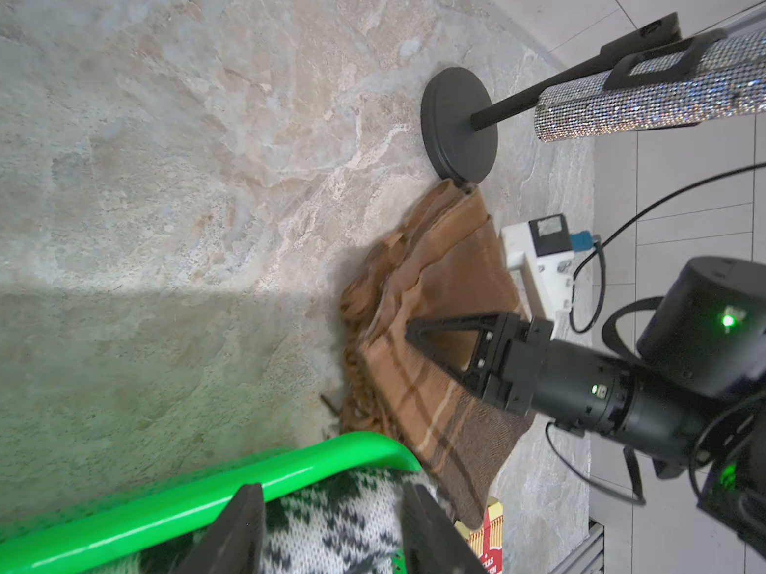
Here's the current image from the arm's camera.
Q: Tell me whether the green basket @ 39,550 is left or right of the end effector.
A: Left
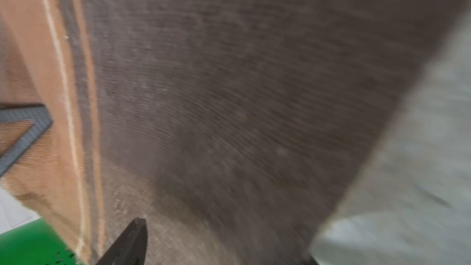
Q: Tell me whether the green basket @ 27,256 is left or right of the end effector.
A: Left
